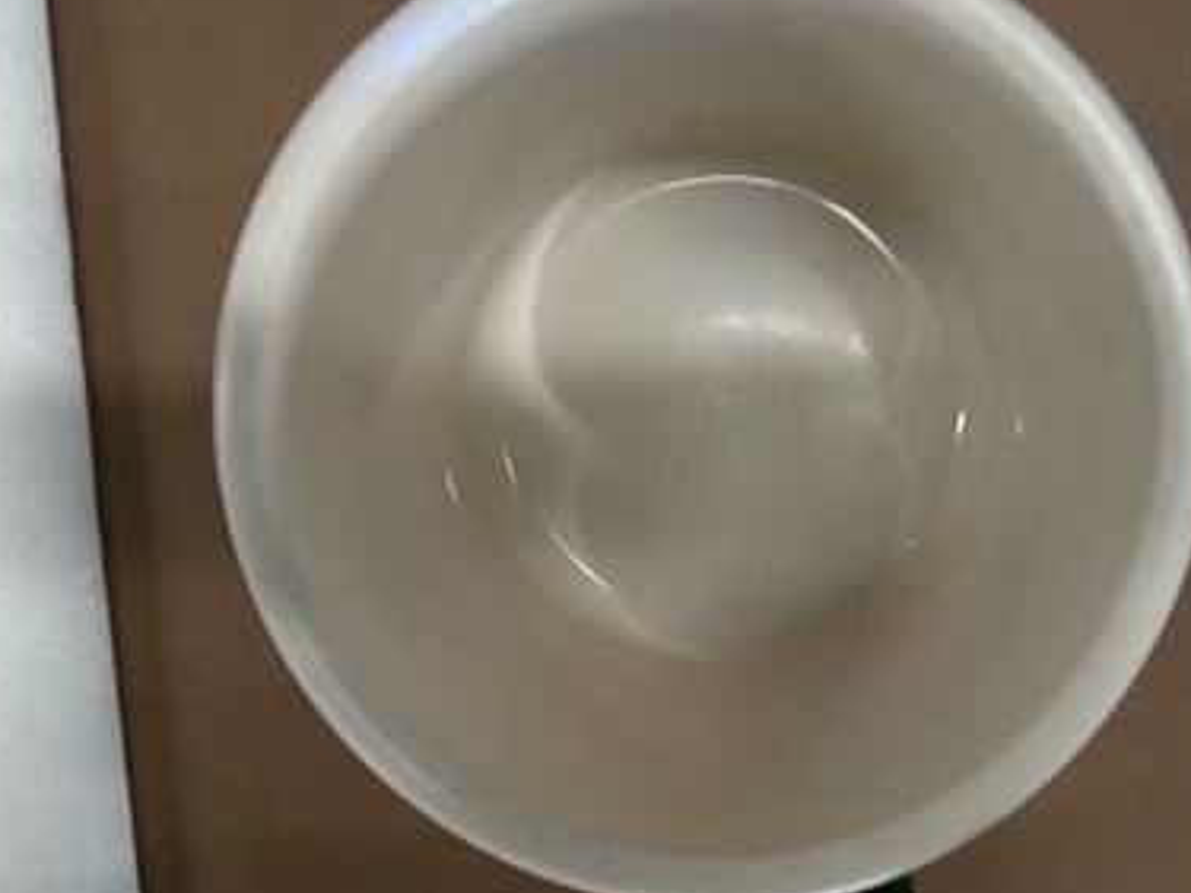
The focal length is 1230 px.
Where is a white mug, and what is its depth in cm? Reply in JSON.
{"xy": [716, 392], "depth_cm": 19.3}
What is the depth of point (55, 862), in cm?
20.9
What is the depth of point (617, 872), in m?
0.153
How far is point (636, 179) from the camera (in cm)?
18.7
